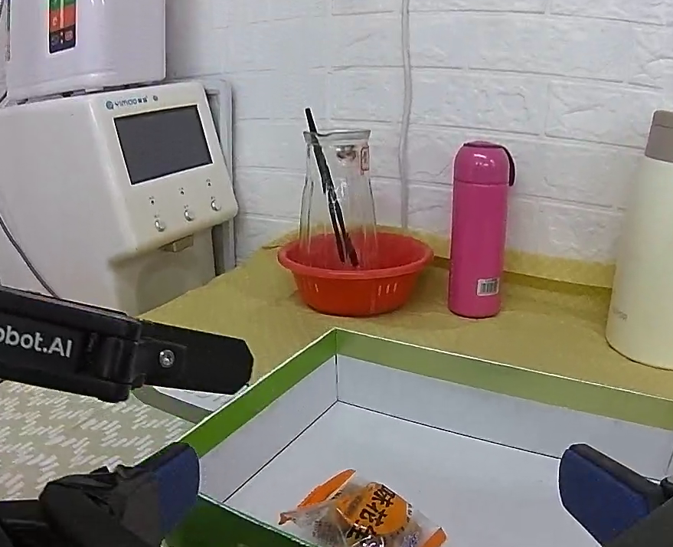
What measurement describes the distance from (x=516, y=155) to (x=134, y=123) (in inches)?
19.62

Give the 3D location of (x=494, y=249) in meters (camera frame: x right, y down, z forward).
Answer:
(0.177, -0.028, 0.626)

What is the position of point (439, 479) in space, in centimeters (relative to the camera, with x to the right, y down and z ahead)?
(7.0, 14.2, 37.2)

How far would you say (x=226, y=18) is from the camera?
81.8 cm

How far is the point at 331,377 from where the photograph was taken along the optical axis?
455mm

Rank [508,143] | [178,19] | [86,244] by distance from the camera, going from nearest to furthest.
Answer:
[508,143] → [86,244] → [178,19]

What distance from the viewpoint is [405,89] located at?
70.7cm

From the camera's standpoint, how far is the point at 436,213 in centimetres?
73.4

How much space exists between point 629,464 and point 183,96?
2.435 ft

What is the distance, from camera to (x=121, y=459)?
0.399m

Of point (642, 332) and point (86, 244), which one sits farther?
point (86, 244)

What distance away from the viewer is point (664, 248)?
0.488 m

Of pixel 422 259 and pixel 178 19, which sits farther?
pixel 178 19

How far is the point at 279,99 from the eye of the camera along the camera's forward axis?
0.810 meters

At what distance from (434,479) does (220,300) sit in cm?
41.1

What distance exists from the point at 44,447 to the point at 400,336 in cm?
36.8

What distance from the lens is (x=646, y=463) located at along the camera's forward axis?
0.340 m

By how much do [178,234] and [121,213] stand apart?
0.097m

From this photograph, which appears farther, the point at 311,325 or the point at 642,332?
the point at 311,325

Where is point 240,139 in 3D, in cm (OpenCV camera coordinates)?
(-15.1, -20.8, 86.7)

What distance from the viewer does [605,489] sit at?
0.331 ft

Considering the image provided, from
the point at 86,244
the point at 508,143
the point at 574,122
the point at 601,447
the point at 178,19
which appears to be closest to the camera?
the point at 601,447

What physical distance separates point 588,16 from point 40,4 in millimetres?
759
